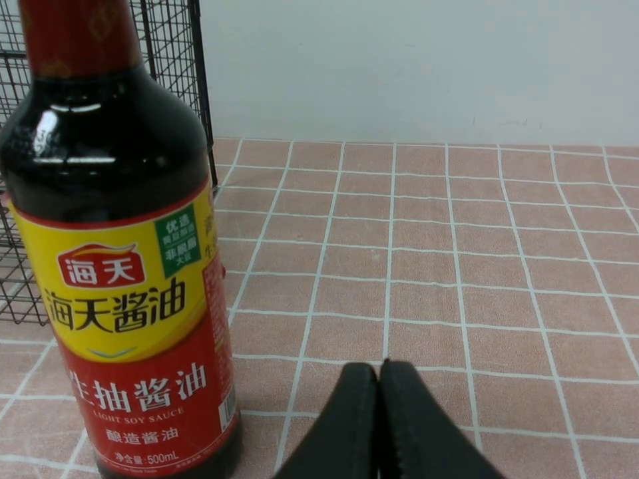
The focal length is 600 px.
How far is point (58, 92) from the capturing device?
0.18 m

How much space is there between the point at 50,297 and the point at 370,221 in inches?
12.28

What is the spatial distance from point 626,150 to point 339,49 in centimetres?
29.8

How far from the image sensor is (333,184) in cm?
54.1

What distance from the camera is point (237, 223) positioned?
19.29 inches

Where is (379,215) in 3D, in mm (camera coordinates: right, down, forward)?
(50, -20, 496)

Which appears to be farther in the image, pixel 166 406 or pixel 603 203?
pixel 603 203

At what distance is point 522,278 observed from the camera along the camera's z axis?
0.42 meters

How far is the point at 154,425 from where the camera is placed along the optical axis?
0.24 metres

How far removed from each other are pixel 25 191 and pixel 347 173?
1.292 feet

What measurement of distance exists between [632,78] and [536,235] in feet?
0.70

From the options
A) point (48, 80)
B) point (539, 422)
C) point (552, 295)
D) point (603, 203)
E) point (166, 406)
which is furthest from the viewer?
point (603, 203)

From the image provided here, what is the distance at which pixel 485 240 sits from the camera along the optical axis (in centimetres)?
46.1

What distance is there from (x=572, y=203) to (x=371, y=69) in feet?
0.73

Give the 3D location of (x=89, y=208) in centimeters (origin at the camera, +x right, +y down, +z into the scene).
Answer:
(-6.8, -0.9, 18.4)

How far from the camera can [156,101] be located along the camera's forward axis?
0.19 meters

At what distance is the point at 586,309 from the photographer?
39.1cm

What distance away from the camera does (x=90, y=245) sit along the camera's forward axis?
19.0 centimetres

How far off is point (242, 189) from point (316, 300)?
168 millimetres

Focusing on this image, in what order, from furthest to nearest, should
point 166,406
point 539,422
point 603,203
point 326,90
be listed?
point 326,90 > point 603,203 > point 539,422 > point 166,406

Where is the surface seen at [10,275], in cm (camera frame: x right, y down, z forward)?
(-21.7, 2.6, 44.3)

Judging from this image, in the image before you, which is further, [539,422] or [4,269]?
[4,269]

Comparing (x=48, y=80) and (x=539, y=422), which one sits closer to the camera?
(x=48, y=80)
